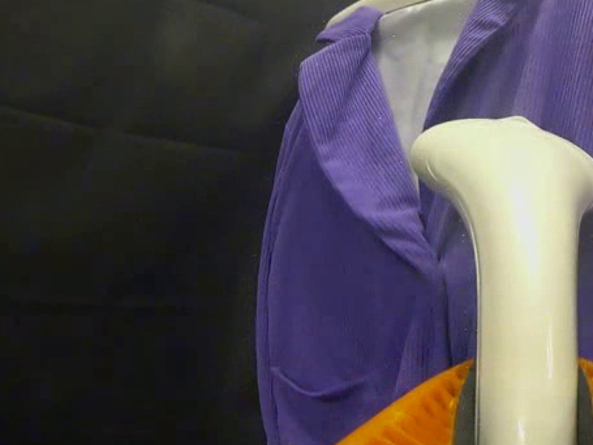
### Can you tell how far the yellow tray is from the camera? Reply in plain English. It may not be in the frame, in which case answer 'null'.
null

